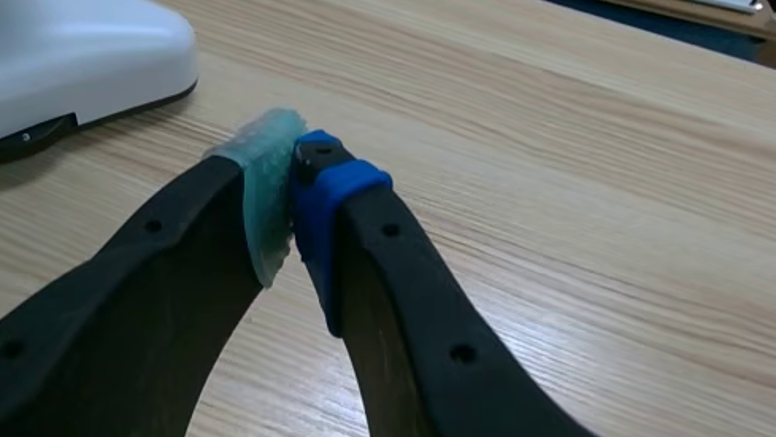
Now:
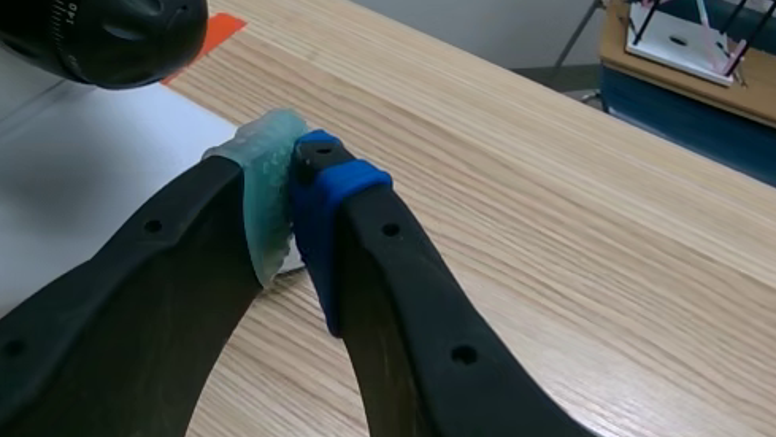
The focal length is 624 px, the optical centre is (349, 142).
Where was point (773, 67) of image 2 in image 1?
out of view
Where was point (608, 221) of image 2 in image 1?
[434, 42]
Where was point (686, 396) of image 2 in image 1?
[493, 148]
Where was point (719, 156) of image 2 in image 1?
hidden
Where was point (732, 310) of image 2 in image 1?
[531, 91]
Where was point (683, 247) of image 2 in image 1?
[494, 53]
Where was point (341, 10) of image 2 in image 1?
out of view
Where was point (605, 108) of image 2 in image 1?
hidden
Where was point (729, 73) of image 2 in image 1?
out of view
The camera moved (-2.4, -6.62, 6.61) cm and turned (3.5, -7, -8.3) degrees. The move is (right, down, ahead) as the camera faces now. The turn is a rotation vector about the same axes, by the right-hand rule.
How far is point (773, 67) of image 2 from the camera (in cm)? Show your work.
Match in image 1: out of view, so can't triangulate
Estimated depth ≈ 92.8 cm
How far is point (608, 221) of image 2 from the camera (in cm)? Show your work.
Match in image 1: (434, 42)
Lens distortion: small
With the camera's turn undone = (434, 42) rotated by (-3.5, 7, 8.3) degrees = (523, 98)
Parallax in y = 98 − 221 = -123 px
Pixels from centre = 98 − 142 = -44 px
Depth = (focal length × move down − pixels from centre × move ahead) / parallax = (624 × (-6.62) − (-44) × 6.61) / (-123) = (-4130.88 − (-290.84)) / (-123) = -3840.04 / (-123) = 31.2 cm
